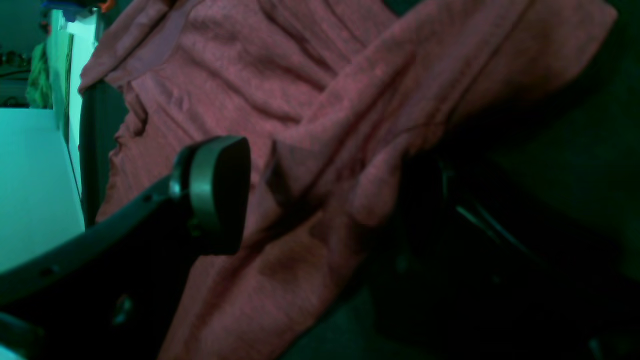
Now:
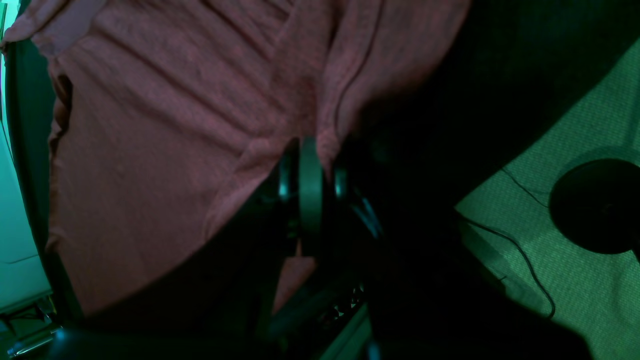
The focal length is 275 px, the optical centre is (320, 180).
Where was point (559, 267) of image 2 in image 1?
out of view
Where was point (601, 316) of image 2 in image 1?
out of view
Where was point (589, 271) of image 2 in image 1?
out of view
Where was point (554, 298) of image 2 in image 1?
out of view
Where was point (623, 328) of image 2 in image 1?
out of view
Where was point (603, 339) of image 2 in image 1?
out of view
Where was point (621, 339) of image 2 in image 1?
out of view
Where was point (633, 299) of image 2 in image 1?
out of view
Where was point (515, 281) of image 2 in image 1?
out of view
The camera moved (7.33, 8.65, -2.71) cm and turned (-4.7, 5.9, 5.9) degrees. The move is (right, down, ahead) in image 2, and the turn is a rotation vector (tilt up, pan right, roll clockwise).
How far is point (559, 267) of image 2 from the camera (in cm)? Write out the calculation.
Same point in image 1: out of view, so can't triangulate
Depth by eye ≈ 69.1 cm
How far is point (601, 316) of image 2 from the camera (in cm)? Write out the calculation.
Same point in image 1: out of view, so can't triangulate
Depth by eye ≈ 65.9 cm
